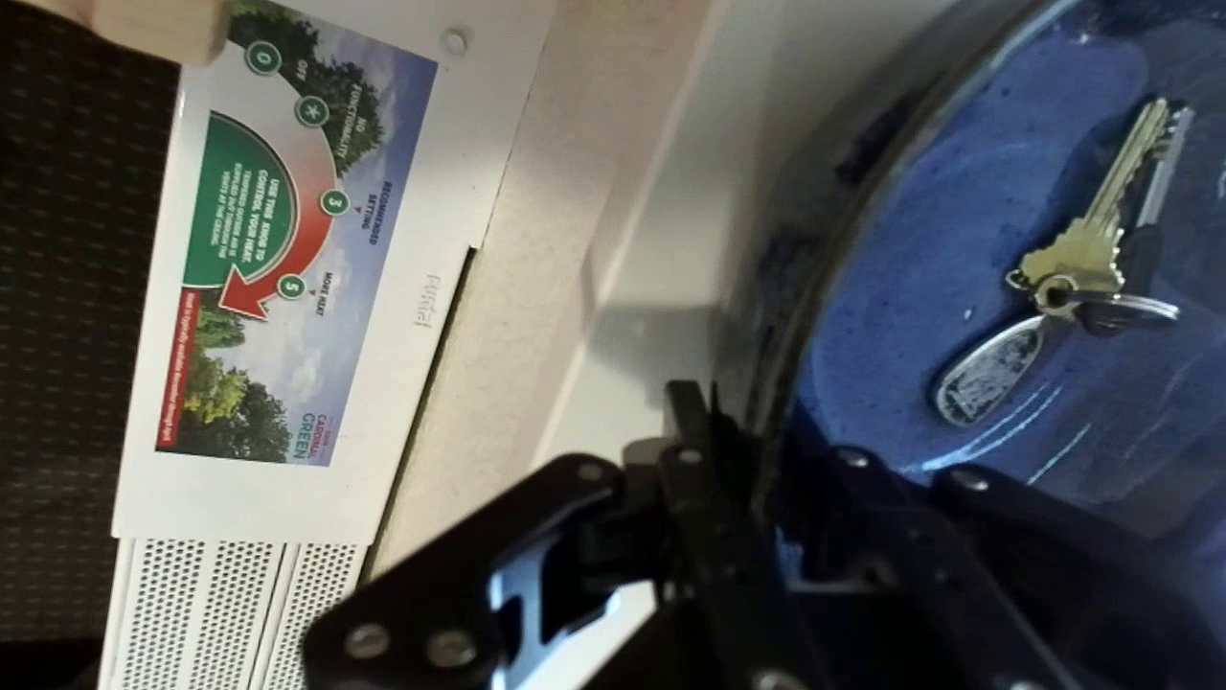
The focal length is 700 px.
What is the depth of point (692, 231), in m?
0.17
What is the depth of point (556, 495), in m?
0.11
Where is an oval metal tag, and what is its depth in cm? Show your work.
Pixel: (991, 374)
Endpoints: (942, 415), (1046, 318)
Apparent size = √((1046 − 942)² + (415 − 318)²) = 142 px
Physical size ≈ 3.5 cm
Distance from the camera = focal length × physical size ÷ apparent size = 700 × 3.5 ÷ 142 = 17.3 cm
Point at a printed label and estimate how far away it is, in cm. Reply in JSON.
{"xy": [288, 241], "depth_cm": 30.1}
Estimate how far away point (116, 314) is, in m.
0.89
